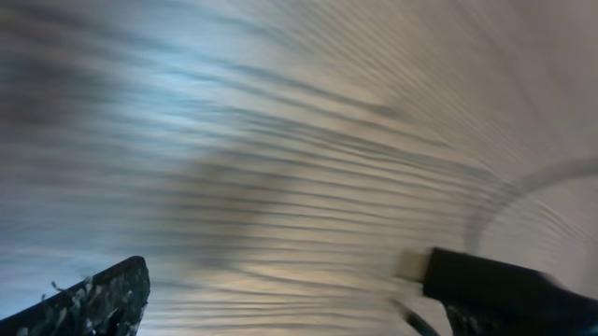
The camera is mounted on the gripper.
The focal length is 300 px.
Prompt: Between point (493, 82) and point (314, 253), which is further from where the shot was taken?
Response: point (493, 82)

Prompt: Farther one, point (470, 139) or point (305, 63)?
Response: point (470, 139)

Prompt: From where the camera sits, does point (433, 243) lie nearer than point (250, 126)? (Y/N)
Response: N

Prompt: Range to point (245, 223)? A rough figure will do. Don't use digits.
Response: one hundred sixty-one millimetres

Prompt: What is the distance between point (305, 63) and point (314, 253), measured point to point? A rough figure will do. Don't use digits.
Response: one hundred fifteen millimetres

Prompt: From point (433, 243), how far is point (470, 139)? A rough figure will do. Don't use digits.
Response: ninety-six millimetres

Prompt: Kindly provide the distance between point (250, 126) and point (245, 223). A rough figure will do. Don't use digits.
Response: fifty-two millimetres

